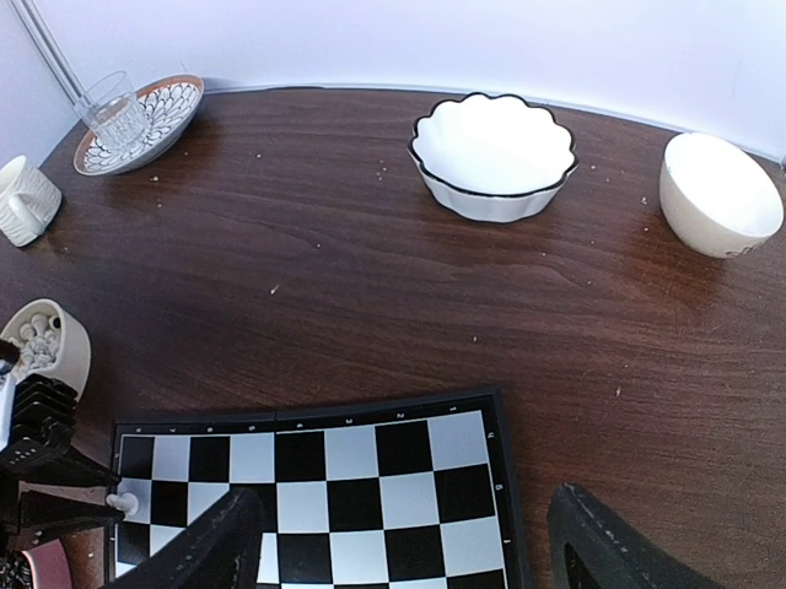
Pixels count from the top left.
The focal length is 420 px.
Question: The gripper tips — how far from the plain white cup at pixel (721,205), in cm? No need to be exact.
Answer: 38

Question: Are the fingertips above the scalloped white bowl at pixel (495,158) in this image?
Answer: no

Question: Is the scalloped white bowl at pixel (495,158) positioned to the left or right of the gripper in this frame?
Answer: right

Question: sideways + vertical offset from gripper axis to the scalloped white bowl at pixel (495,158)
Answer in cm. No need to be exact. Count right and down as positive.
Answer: (8, -5)

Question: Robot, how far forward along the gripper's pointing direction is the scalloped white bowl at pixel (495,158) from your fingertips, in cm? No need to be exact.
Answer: 32

